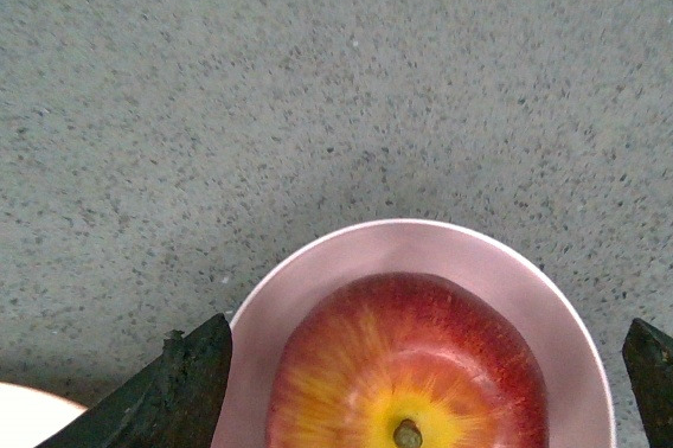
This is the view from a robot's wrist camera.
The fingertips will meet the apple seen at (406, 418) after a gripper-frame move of 0.4 centimetres to the left, 1.9 centimetres down and 0.6 centimetres back.
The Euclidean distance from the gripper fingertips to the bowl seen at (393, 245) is 6.0 centimetres.
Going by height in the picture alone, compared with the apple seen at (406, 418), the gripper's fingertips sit higher.
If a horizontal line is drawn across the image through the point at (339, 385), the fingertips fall above it.
